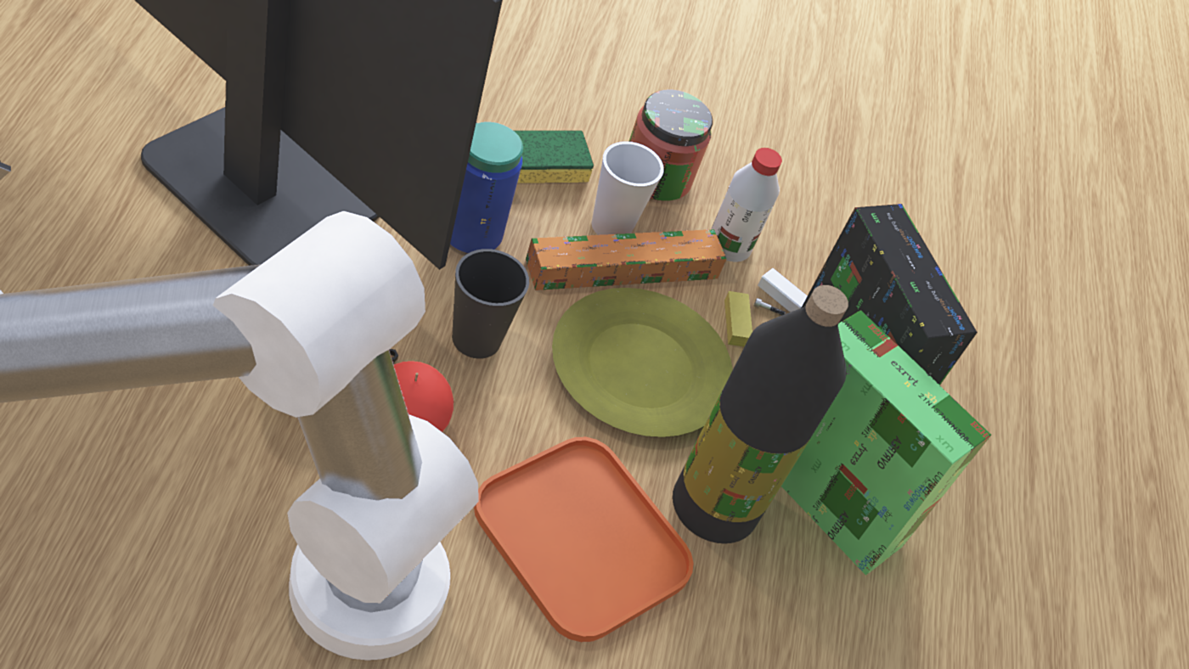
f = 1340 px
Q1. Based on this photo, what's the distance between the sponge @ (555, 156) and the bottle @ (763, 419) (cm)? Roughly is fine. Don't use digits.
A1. fifty-one centimetres

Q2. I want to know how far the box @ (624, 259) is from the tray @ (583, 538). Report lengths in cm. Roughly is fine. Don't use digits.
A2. thirty-three centimetres

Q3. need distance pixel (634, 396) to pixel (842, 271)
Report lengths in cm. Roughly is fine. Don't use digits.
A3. twenty-four centimetres

